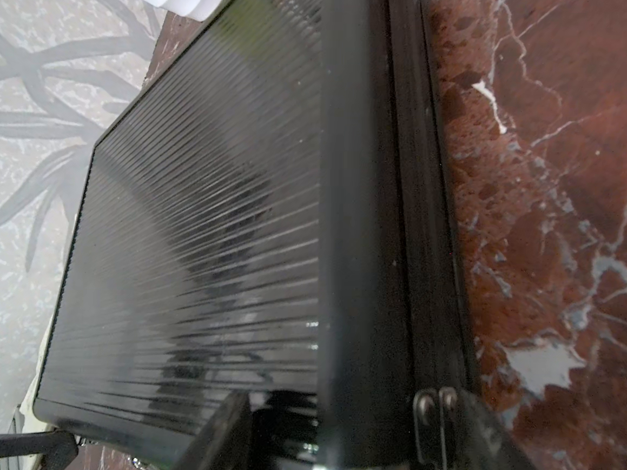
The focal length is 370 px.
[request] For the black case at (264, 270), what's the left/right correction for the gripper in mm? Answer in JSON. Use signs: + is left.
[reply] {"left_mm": 28}
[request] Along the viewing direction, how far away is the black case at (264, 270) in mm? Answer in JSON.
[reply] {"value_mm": 117}
